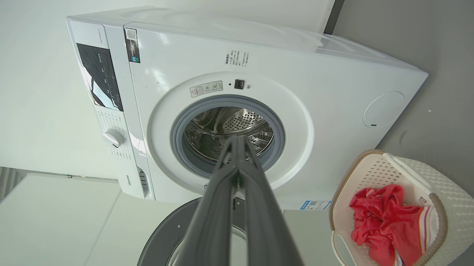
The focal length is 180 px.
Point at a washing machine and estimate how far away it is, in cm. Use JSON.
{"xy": [200, 77], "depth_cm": 42.2}
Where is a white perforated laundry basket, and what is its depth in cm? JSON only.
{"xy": [379, 169], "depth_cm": 48.3}
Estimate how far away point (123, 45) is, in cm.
36.6
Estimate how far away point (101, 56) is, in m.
0.382
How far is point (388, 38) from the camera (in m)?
0.575
